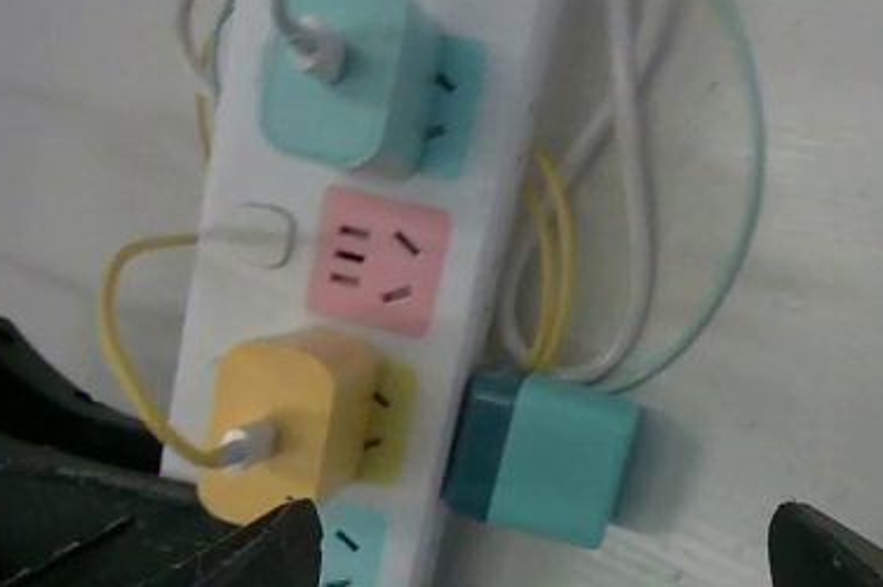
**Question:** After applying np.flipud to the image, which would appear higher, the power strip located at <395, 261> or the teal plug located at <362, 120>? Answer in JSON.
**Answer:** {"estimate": "the power strip"}

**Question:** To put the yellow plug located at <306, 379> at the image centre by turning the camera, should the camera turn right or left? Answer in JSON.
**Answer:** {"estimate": "left"}

